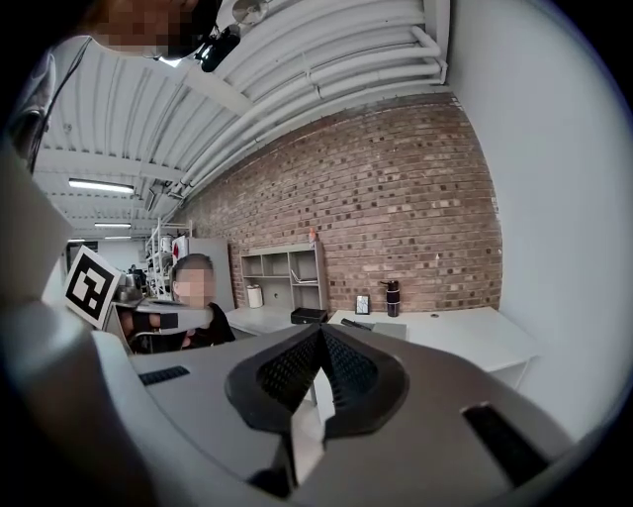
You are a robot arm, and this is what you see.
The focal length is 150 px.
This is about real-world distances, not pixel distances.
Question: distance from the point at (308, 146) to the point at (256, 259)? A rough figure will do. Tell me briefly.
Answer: It's about 1.24m.

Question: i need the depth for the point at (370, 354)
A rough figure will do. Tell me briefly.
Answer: 0.06m from the camera.

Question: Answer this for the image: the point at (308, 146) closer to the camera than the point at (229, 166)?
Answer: Yep.

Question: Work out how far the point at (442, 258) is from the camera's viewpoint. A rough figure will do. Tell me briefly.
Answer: Approximately 0.86m.

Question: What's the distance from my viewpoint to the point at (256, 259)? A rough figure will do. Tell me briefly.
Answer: It's about 1.50m away.

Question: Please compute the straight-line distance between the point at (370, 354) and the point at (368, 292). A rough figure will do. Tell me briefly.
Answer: The distance is about 1.11m.

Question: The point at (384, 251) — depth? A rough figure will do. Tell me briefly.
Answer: Somewhere near 1.03m.

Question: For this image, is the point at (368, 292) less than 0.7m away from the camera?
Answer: Nope.

